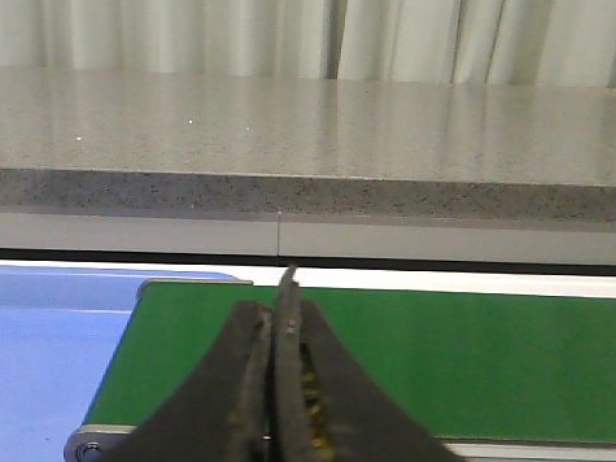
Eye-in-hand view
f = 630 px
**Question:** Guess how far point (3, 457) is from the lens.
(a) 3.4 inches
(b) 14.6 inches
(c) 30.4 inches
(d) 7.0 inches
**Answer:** b

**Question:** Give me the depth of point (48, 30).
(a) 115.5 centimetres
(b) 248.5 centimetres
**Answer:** a

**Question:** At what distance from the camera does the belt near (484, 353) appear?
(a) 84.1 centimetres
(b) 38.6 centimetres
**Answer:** b

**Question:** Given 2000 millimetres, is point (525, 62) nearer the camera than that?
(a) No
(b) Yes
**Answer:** b

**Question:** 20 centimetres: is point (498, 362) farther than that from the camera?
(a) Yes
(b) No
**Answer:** a

